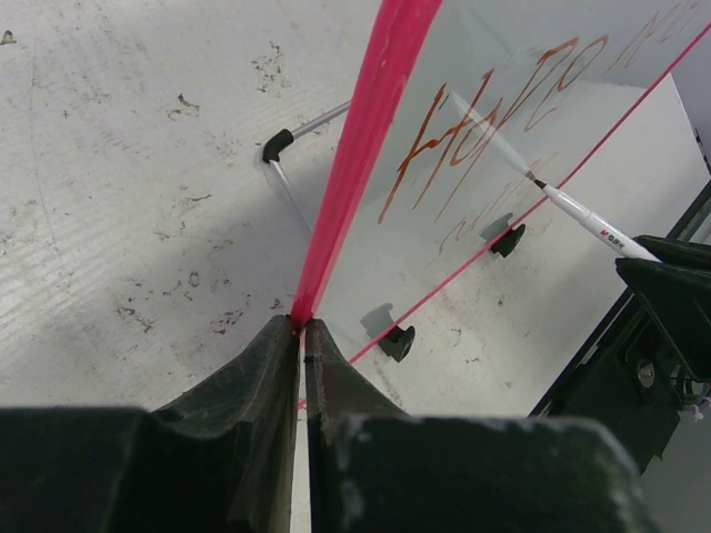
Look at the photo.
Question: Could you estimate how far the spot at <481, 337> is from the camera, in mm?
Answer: 407 millimeters

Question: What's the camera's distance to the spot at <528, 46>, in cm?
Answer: 11.1 centimeters

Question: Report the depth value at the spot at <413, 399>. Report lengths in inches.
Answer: 14.3 inches

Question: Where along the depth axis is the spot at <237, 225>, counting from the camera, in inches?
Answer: 11.7 inches

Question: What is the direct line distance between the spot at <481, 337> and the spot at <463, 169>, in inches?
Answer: 10.9 inches

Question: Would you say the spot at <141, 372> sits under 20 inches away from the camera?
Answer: yes

